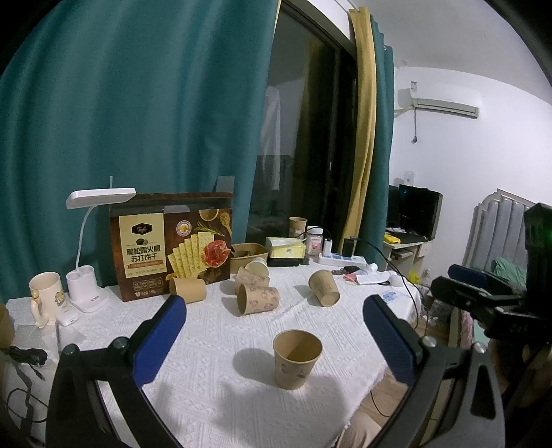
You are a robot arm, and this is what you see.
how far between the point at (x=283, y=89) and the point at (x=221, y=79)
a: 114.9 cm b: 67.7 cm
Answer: a
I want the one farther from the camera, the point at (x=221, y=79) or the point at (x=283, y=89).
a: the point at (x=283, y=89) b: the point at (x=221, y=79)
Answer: a
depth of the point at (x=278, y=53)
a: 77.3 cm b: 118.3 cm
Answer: b
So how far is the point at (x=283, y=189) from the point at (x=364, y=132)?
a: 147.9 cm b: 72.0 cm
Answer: b
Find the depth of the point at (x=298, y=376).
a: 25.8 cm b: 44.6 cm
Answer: a
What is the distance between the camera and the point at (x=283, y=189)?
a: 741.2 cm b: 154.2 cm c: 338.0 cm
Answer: b
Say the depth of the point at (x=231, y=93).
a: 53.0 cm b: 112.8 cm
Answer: a
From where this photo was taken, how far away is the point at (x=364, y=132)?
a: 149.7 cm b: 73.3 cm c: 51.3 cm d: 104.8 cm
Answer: d
